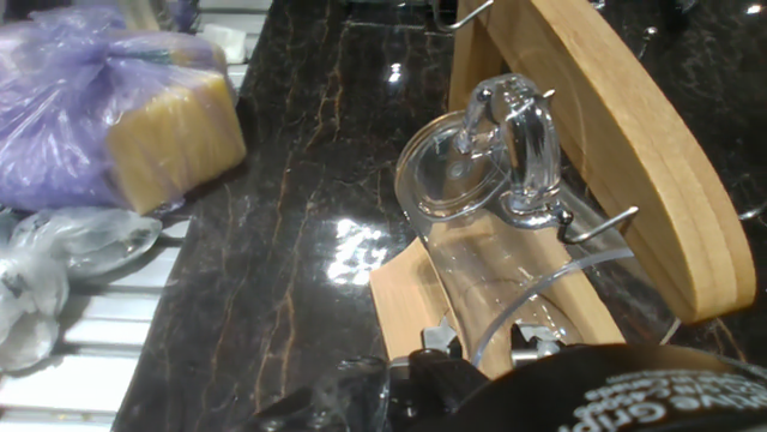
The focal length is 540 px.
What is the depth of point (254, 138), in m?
0.49
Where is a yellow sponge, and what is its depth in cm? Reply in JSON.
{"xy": [132, 119], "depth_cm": 36.4}
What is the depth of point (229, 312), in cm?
37.5
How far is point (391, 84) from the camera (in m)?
0.54
